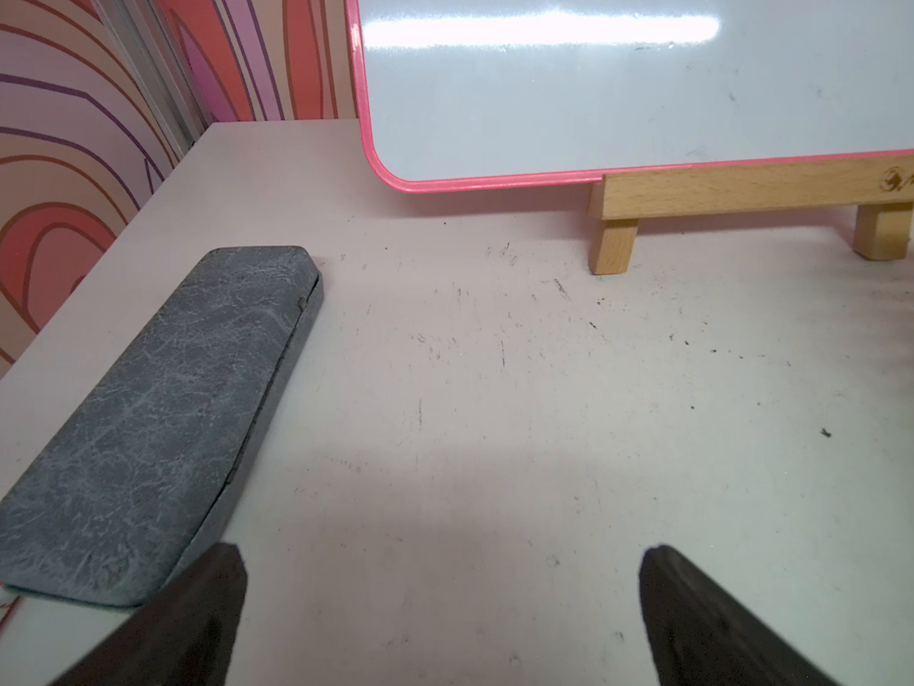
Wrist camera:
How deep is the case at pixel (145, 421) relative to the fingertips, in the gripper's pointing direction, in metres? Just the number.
0.069
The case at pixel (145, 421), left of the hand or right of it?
left
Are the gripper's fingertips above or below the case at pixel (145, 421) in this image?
below
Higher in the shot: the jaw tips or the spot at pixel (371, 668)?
the jaw tips
